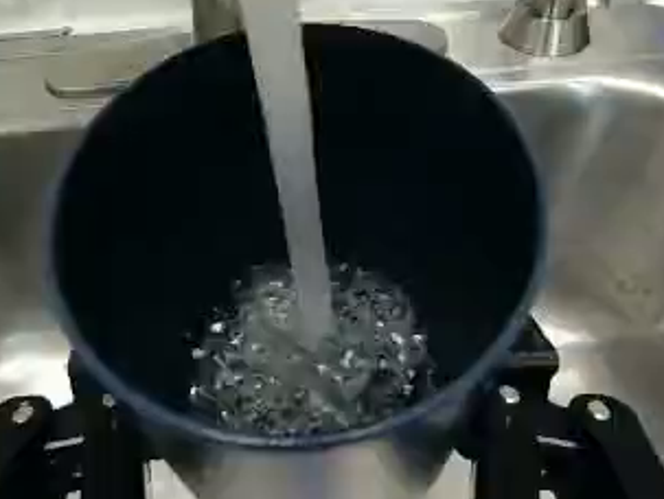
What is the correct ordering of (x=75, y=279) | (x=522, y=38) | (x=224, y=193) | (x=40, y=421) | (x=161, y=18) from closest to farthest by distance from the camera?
1. (x=75, y=279)
2. (x=40, y=421)
3. (x=224, y=193)
4. (x=522, y=38)
5. (x=161, y=18)

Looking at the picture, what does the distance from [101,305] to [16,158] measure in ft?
0.828

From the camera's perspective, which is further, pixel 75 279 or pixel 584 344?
pixel 584 344

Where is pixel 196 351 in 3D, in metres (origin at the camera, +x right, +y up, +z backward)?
(-0.041, -0.029, -0.158)

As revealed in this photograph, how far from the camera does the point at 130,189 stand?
0.118m

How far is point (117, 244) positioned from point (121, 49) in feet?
0.857

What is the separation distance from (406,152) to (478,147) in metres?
0.023

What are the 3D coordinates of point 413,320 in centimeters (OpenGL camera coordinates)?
(2.4, -2.0, -16.1)

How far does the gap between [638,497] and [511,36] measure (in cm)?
27.1

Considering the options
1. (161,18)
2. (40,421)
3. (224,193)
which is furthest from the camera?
(161,18)

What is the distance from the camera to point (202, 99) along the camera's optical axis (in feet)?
0.400

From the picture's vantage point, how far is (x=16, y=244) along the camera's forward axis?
0.347 m

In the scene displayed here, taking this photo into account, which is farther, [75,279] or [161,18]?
[161,18]

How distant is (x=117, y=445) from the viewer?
11.6cm

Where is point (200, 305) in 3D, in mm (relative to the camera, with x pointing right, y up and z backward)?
(-40, -16, -158)

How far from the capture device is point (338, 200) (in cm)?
15.3

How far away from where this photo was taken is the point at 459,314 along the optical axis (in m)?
0.141

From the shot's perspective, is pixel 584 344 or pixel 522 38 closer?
pixel 522 38

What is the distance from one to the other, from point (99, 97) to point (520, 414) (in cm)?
28.6

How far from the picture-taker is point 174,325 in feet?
0.502

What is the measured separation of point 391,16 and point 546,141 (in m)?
0.134

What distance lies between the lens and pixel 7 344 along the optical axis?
0.391 m

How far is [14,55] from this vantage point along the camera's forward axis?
1.098ft
